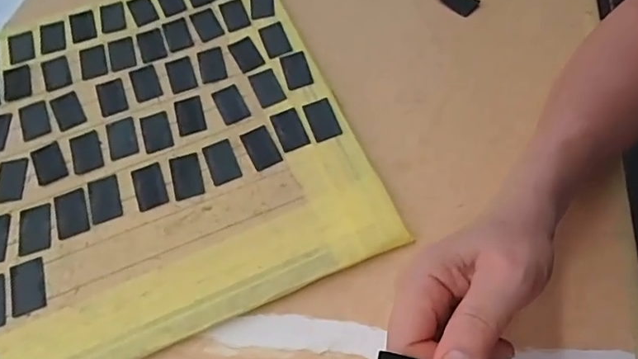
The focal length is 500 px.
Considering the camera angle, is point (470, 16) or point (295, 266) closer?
point (295, 266)

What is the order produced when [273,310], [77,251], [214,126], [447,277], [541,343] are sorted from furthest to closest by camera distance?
[214,126]
[77,251]
[273,310]
[541,343]
[447,277]

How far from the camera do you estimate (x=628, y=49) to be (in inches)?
12.94

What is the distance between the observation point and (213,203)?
40.9 centimetres

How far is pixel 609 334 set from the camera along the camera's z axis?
0.30 meters

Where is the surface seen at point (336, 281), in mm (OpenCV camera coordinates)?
(13, 73, 357)

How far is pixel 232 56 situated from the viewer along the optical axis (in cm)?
49.9

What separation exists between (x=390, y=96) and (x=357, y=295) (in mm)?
185

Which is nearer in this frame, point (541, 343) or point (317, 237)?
point (541, 343)

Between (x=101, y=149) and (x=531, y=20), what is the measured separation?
0.40 m

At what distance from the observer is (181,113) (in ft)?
1.53

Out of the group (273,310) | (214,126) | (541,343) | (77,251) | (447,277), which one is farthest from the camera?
(214,126)

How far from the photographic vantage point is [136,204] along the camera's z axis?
0.42 metres

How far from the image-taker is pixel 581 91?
1.049 feet

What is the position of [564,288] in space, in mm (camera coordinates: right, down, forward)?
(169, 75, 321)

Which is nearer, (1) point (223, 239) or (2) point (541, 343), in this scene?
(2) point (541, 343)

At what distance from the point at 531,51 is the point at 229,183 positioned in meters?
0.29

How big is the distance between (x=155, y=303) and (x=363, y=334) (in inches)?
5.90

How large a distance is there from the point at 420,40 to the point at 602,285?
27.9cm

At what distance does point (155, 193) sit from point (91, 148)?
0.08 metres

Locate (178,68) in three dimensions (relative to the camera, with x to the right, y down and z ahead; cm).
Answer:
(-12.8, -10.2, 50.1)

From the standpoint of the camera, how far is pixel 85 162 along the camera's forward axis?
44.9cm

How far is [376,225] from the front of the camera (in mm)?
370
